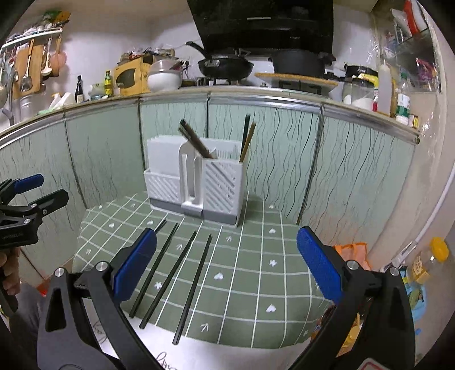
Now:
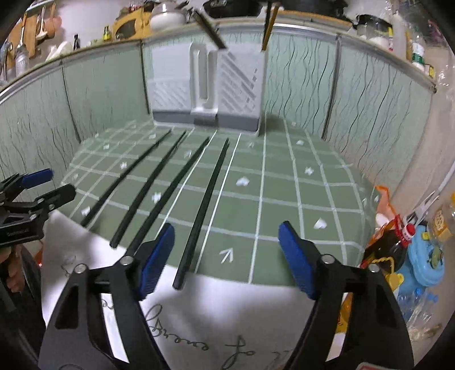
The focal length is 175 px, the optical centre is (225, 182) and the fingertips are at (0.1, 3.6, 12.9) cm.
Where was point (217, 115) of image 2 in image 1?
[202, 210]
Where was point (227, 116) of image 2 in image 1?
[211, 212]
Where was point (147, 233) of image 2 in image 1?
[154, 311]
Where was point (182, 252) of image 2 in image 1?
[177, 323]
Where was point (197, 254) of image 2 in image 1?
[186, 325]
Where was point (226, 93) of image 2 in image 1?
[209, 195]
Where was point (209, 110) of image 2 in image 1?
[196, 205]
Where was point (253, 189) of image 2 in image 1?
[225, 283]
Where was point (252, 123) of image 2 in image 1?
[231, 219]
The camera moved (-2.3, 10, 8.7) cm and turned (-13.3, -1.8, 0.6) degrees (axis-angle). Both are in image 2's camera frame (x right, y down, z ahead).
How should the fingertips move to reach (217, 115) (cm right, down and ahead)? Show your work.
Same point in image 1: (202, 210)
Lens distortion: too large to triangulate
Depth ≈ 31.9 cm
Right of the camera ≈ -1.6 cm
Down from the camera ≈ -12.8 cm
From the fingertips = (right, down, depth) - fingertips = (-1.6, -12.8, 31.9) - (0.1, 3.6, 12.9) = (-1.7, -16.4, 19.0) cm
If I closed now, would that point be between the fingertips? no
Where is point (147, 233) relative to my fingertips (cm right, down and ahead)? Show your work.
Same point in image 1: (154, 311)
Lens distortion: too large to triangulate
Depth ≈ 16.3 cm
Right of the camera ≈ -8.2 cm
Down from the camera ≈ 5.4 cm
From the fingertips = (right, down, depth) - fingertips = (-8.2, 5.4, 16.3) - (0.1, 3.6, 12.9) = (-8.3, 1.8, 3.4) cm
If I closed now, would that point be between the fingertips? no
